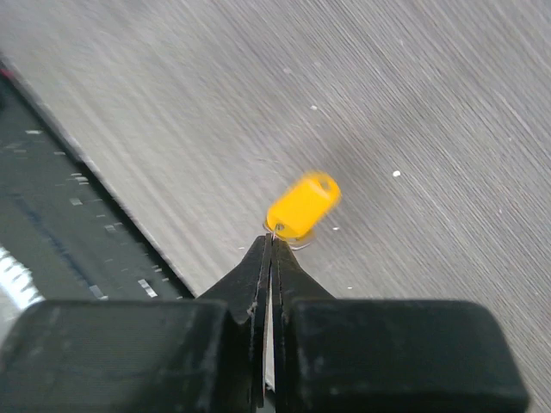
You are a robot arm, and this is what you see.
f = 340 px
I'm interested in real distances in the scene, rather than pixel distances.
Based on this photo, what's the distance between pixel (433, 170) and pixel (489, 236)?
6.6 centimetres.

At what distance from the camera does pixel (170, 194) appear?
27.7 centimetres.

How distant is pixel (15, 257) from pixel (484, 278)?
39.4 centimetres.

